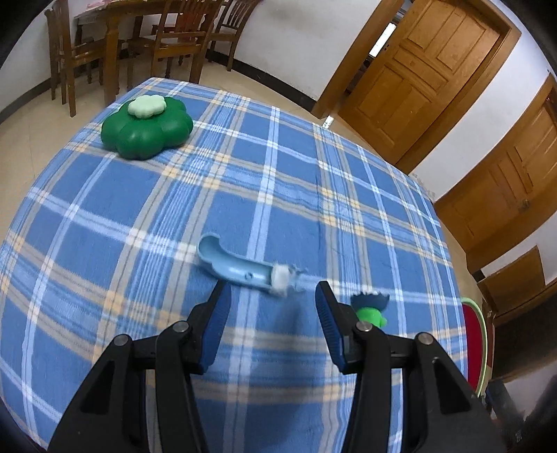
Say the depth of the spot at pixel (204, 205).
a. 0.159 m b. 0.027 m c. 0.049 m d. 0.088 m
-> a. 0.159 m
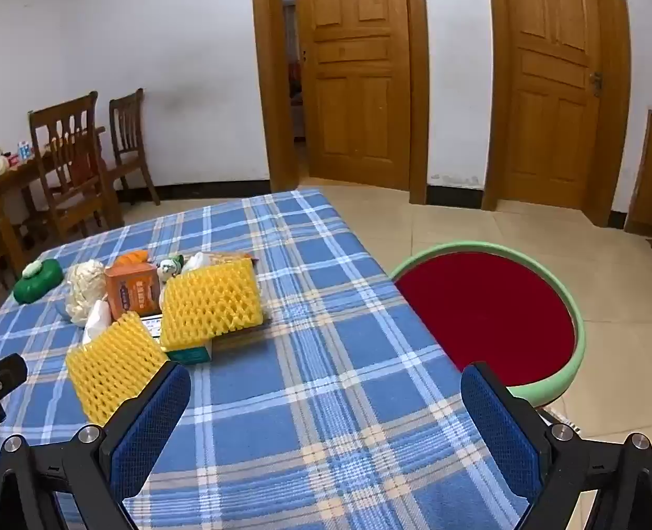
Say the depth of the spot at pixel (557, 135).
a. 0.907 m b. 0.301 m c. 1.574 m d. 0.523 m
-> c. 1.574 m
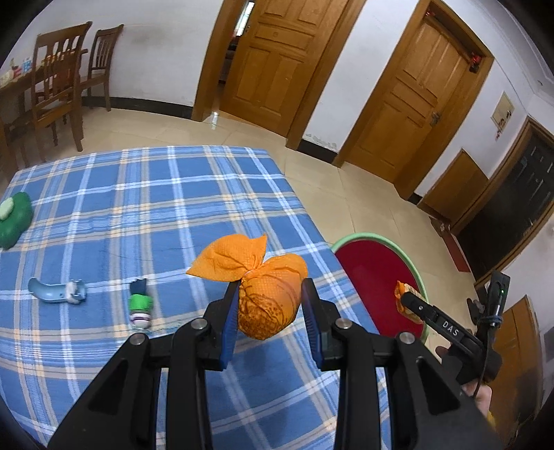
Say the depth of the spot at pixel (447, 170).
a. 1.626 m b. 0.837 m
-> a. 1.626 m
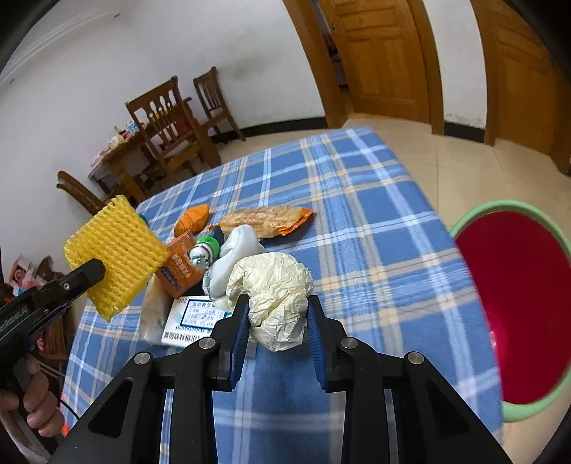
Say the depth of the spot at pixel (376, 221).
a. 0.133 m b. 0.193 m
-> b. 0.193 m
